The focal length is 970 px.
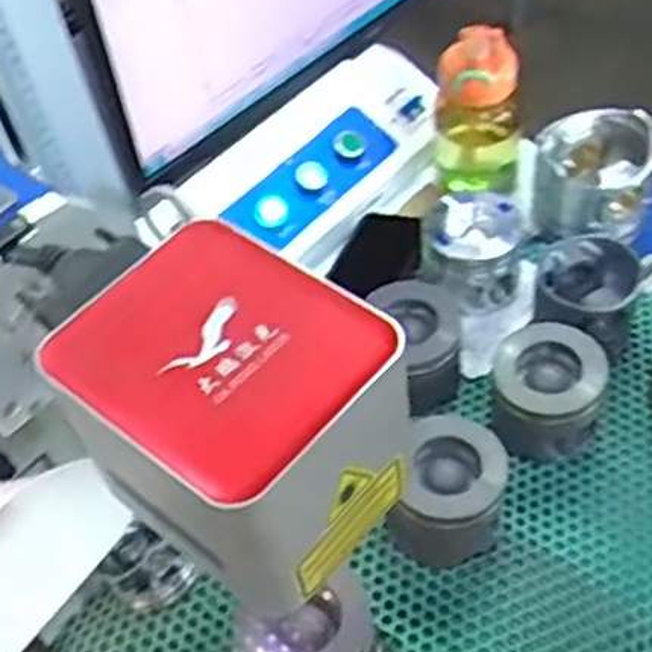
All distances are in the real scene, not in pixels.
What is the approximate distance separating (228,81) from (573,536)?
435 millimetres

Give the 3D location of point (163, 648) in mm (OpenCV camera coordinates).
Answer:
(-121, 240, 722)

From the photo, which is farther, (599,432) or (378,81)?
(378,81)

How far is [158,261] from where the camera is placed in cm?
40.4

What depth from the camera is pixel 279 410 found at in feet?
1.19

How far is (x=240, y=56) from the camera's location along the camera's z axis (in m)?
0.73

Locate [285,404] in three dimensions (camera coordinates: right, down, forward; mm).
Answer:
(-15, 29, 364)

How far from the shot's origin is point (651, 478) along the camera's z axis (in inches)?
30.93

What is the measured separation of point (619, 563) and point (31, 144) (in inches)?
20.42

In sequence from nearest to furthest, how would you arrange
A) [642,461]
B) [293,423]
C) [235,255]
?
[293,423], [235,255], [642,461]

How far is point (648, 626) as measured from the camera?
28.07 inches

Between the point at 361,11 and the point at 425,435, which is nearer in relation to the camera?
the point at 425,435

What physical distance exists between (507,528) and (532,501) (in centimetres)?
3.5

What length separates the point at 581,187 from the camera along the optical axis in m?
0.92

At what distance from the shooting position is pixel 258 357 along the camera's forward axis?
0.38 metres

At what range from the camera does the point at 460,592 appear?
2.385 feet

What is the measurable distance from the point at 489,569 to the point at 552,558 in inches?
2.01

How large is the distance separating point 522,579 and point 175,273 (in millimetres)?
448

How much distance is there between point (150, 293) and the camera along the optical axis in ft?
1.30

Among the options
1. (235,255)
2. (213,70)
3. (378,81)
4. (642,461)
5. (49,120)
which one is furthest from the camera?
(378,81)

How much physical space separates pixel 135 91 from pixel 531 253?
45.5 cm

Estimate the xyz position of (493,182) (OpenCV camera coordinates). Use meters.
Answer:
(0.190, -0.162, 1.104)

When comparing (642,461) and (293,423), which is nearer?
(293,423)
